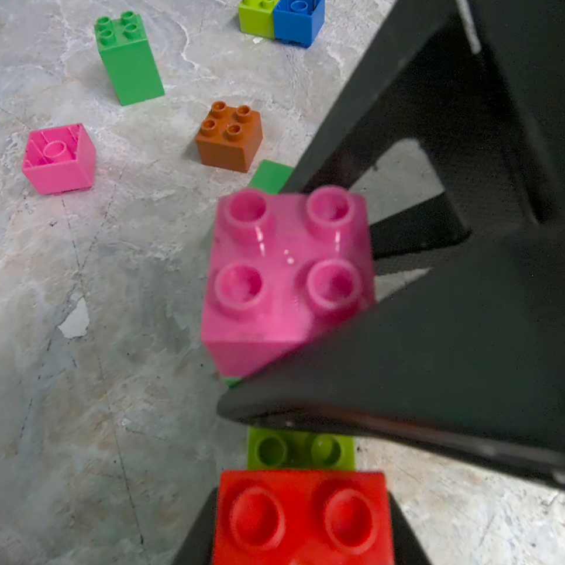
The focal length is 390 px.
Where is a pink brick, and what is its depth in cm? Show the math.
Pixel: (286, 279)
Edges: (285, 193), (289, 352)
Apparent size = sqrt((289 - 285)**2 + (352 - 193)**2) = 159 px
Actual size ~ 2.9 cm
Distance = focal length * actual size / apparent size = 390 * 2.9 / 159 = 7.1 cm
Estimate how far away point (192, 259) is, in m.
0.221
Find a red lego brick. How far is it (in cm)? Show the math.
Pixel: (302, 546)
Edges: (213, 545), (393, 545)
Apparent size = 393 - 213 = 180 px
Actual size ~ 3.2 cm
Distance = focal length * actual size / apparent size = 390 * 3.2 / 180 = 6.9 cm
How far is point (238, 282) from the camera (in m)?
0.071
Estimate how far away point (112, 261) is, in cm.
22.2
